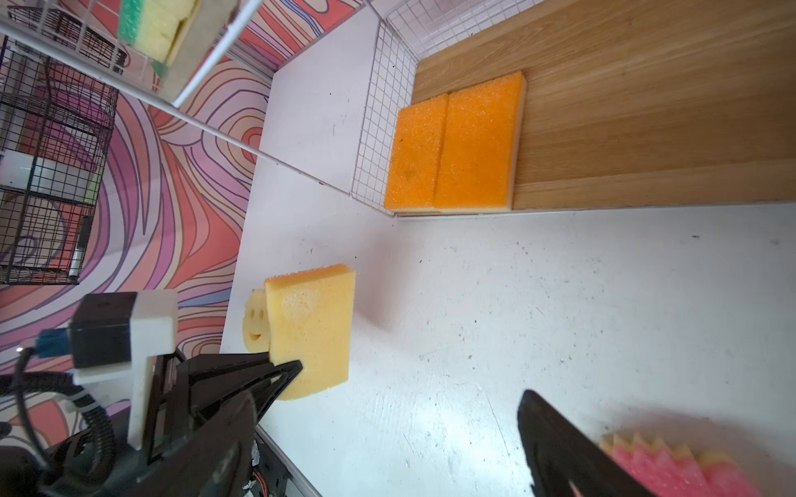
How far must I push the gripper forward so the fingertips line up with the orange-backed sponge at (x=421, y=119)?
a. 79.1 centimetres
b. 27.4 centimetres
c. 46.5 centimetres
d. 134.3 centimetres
b. 27.4 centimetres
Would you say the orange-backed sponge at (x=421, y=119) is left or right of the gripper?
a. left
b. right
b. right
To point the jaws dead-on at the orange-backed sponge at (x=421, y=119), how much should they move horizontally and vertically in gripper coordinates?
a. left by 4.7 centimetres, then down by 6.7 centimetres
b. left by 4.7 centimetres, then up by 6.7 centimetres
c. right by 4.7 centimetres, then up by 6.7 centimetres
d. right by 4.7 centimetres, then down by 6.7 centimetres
c. right by 4.7 centimetres, then up by 6.7 centimetres
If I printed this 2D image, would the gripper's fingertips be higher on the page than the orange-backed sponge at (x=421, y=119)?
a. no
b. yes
a. no
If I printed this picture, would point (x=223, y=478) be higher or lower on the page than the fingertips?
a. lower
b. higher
a. lower
